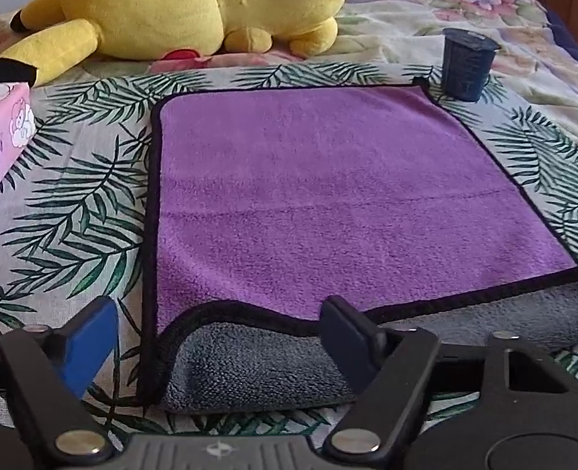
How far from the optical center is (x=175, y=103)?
40.1cm

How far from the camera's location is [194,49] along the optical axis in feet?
1.730

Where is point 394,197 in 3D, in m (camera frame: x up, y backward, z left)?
(0.025, -0.318, -0.073)

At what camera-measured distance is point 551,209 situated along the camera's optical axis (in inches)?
13.02

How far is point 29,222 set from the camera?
0.890 feet

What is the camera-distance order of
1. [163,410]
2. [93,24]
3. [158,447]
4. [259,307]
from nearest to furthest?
[158,447]
[163,410]
[259,307]
[93,24]

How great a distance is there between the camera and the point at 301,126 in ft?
1.252

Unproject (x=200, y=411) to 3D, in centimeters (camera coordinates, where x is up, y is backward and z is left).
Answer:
(-7.5, -18.4, 3.5)

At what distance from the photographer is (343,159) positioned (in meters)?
0.347

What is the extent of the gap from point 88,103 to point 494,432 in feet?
1.420

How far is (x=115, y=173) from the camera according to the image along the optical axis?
322mm

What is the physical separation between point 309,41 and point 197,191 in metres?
0.377

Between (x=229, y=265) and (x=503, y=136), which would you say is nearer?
(x=229, y=265)

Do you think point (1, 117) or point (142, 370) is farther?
point (1, 117)

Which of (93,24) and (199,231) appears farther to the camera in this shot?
(93,24)

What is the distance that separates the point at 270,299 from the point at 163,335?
7.0cm

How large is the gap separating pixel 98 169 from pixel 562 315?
325 mm

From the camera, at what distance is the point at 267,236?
278 millimetres

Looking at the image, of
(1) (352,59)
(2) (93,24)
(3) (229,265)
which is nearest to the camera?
(3) (229,265)

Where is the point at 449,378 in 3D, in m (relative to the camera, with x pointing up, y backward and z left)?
(-0.031, -0.094, -0.035)

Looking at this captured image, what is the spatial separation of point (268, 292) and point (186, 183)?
10.8 cm

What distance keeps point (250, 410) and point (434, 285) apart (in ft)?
0.420

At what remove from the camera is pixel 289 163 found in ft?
1.107
